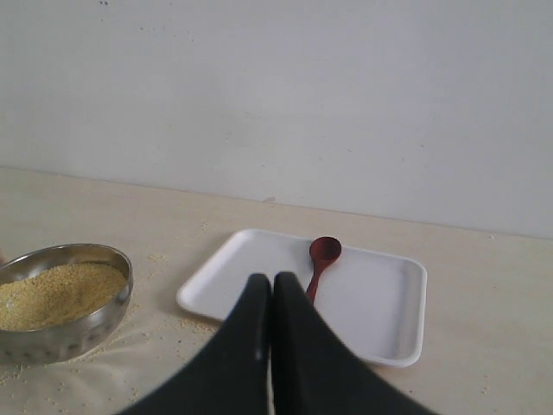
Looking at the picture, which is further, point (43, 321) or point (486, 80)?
point (486, 80)

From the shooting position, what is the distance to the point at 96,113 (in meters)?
0.784

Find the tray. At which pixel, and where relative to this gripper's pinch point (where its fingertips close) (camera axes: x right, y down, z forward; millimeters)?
(380, 302), offset (122, 97, 370)

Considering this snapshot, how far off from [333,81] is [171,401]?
0.606 metres

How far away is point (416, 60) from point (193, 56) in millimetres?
339

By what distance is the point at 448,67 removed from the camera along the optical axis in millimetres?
572

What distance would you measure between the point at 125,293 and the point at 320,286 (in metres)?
0.228

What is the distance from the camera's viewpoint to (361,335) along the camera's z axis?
0.440m

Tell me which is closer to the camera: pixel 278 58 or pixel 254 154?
pixel 278 58

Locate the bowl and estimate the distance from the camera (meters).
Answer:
(79,332), 0.363 meters

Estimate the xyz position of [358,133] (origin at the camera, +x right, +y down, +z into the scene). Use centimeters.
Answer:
(12.7, -8.6, 64.9)

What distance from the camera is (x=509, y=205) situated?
2.057ft

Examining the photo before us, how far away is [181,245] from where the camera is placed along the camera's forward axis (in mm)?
608

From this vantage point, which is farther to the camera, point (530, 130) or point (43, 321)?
point (530, 130)

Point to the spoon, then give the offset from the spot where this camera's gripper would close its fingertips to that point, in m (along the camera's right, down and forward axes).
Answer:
(321, 259), offset (0.062, 0.059, 0.435)

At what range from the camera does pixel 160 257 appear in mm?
578

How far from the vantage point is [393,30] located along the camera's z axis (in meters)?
0.574

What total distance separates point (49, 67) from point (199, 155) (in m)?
0.314

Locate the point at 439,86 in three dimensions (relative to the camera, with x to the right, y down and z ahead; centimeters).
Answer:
(22.5, -14.2, 58.6)

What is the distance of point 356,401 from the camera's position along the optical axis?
0.062 meters
